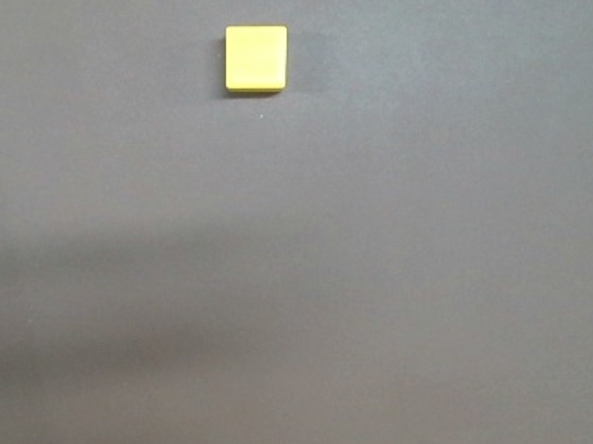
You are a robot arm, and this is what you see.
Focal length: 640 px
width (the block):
5.2 cm.
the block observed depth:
53.1 cm.
